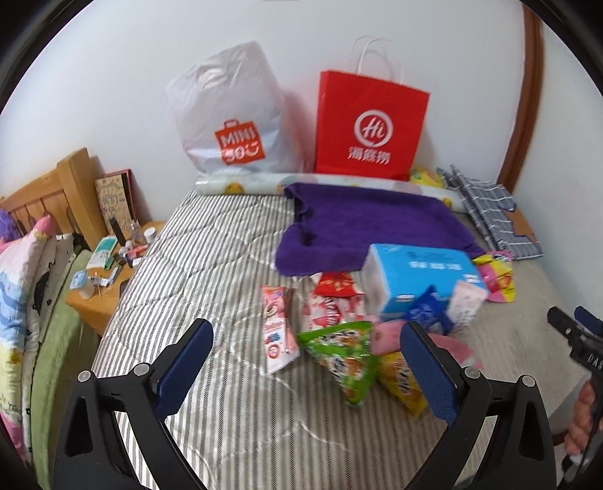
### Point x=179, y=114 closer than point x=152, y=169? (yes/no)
Yes

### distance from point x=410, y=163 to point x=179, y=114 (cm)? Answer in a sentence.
The distance is about 52.1 centimeters.

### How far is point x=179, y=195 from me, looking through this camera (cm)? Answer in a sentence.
Its depth is about 62.9 centimeters.

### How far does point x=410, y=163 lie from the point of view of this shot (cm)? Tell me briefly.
Close to 47.6 centimeters.

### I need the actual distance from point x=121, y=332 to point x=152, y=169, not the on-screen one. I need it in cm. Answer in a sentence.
My estimate is 55.8 centimeters.

